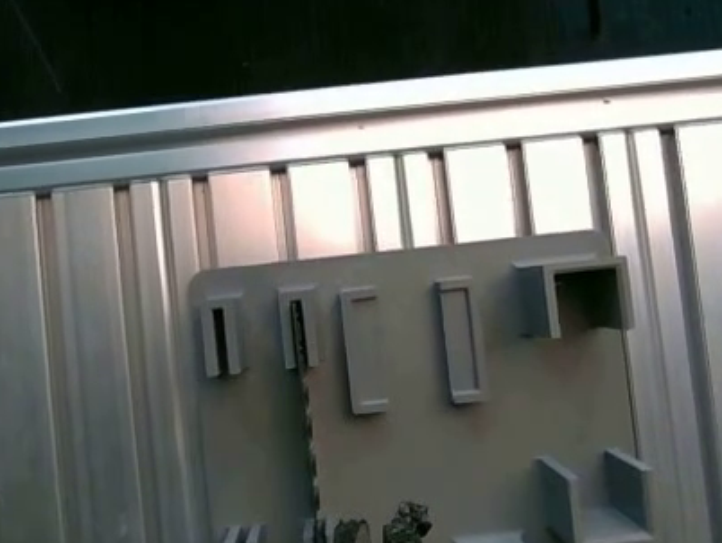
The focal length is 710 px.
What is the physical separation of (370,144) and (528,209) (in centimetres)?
8.6

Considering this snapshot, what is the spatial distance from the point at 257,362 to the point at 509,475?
0.437 feet

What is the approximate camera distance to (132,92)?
112.2 cm

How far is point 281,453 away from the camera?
0.345 meters

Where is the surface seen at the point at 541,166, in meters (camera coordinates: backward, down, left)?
(-0.362, -0.053, -0.091)

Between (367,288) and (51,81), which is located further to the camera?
(51,81)

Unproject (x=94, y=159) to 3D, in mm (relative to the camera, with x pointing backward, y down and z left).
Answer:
(-351, -57, 135)

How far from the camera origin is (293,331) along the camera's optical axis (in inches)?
12.92

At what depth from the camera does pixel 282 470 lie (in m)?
0.345

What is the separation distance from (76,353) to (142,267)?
0.053 m

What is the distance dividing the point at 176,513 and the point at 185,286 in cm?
11.0

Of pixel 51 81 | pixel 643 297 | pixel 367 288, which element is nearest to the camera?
pixel 367 288

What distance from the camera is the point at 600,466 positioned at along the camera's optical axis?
353 millimetres

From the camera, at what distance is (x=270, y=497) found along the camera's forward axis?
345 mm

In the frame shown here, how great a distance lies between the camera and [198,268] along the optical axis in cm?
35.2

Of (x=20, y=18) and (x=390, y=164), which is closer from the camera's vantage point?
(x=390, y=164)

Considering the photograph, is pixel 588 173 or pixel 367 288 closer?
pixel 367 288

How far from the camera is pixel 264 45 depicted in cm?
114.0

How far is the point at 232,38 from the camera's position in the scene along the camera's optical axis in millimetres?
1137

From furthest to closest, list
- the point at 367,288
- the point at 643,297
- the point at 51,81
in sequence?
the point at 51,81
the point at 643,297
the point at 367,288

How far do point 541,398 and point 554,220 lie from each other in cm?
8.8

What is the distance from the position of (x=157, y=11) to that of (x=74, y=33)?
139 millimetres

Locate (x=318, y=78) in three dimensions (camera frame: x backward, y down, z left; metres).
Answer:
(-1.143, -0.313, 0.069)
